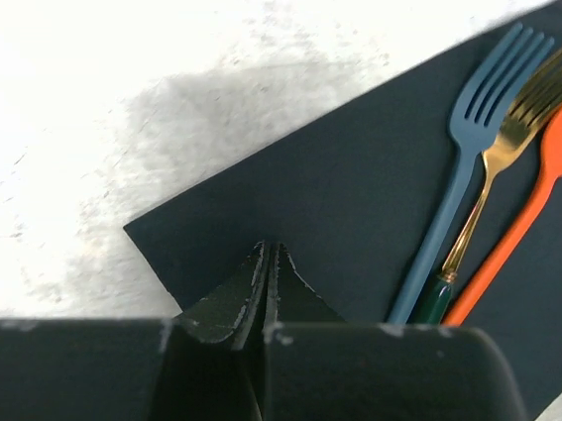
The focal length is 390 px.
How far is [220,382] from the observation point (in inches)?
2.04

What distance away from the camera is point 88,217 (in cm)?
13.4

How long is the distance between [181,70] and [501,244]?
6.13 inches

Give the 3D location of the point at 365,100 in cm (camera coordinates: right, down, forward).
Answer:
(3.2, -4.2, 14.8)

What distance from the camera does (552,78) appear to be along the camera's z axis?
0.16 meters

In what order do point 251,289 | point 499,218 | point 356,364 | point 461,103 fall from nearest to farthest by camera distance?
point 356,364, point 251,289, point 461,103, point 499,218

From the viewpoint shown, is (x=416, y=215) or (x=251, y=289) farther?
(x=416, y=215)

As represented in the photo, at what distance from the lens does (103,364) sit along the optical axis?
32mm

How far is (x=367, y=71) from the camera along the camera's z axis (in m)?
0.15

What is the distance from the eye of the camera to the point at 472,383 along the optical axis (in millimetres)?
31

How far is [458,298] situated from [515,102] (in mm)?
90

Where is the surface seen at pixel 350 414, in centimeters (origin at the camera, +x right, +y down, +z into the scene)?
(0.5, 1.6, 3.0)

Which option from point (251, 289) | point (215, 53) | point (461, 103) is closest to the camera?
point (251, 289)

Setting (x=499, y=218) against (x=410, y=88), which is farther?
(x=499, y=218)

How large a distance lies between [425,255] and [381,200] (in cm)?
3.1

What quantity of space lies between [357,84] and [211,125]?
0.06 metres

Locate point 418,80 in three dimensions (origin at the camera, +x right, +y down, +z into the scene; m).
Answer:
(0.054, -0.051, 0.151)

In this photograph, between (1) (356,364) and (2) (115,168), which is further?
(2) (115,168)

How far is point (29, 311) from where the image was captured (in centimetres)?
13.7

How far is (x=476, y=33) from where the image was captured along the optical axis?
0.502 feet

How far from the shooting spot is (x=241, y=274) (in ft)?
0.35

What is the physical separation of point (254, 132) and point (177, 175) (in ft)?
0.10
